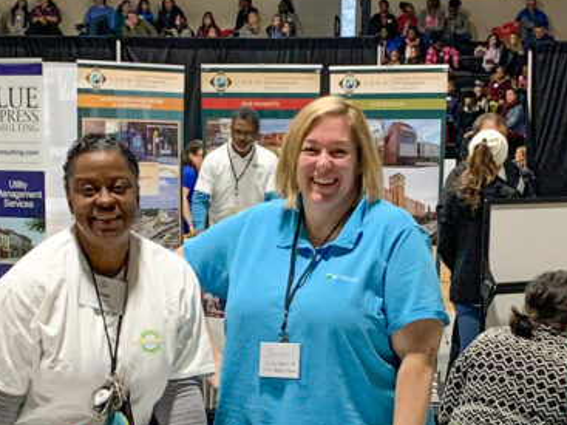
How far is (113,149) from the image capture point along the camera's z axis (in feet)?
5.93

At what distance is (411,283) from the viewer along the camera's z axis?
71.4 inches

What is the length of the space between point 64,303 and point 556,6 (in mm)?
13054

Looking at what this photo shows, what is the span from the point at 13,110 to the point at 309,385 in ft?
11.1

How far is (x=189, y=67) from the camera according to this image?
889 centimetres

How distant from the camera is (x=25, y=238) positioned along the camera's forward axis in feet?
16.3

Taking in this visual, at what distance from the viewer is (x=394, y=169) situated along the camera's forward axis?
6464mm

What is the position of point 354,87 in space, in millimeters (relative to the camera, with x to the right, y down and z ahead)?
(488, -862, 6397)

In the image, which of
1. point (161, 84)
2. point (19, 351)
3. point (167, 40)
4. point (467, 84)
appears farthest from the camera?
point (467, 84)

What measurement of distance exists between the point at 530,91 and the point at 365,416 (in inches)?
329

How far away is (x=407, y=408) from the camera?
179 cm

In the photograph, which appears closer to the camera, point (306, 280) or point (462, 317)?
point (306, 280)

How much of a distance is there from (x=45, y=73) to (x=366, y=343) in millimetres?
4311

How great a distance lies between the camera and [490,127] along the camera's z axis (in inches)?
203

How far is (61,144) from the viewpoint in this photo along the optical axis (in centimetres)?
551

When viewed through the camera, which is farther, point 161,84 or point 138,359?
point 161,84

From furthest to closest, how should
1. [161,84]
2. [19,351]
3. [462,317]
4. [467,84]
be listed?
[467,84]
[161,84]
[462,317]
[19,351]

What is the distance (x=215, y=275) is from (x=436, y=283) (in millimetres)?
501

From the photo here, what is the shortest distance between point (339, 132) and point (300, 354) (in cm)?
45

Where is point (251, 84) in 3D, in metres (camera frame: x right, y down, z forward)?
(-0.24, -0.94, 6.77)

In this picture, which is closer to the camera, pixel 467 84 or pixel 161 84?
pixel 161 84

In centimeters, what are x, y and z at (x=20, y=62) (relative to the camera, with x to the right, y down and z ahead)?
(-136, -78, 472)

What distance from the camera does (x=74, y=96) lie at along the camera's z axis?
18.6 feet
